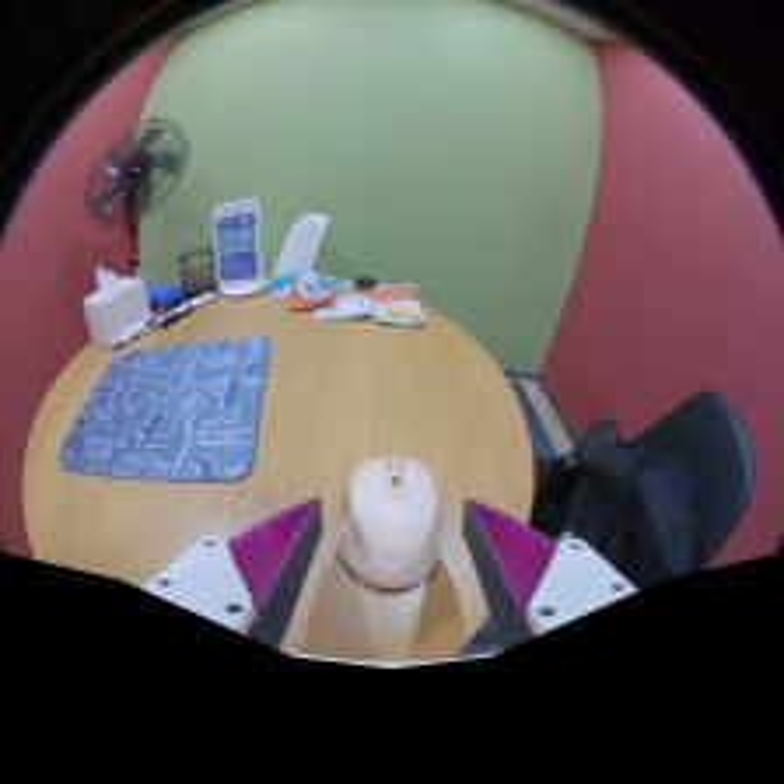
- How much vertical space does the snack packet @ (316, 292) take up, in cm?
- I'd say 3.6 centimeters.
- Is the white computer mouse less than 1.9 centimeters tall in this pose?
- nope
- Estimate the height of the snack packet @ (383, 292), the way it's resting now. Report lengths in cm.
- It's 2.3 centimeters tall.
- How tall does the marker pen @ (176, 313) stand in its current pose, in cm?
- I'd say 1.7 centimeters.
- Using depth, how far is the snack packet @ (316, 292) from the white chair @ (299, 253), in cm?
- Around 52.9 centimeters, point to point.
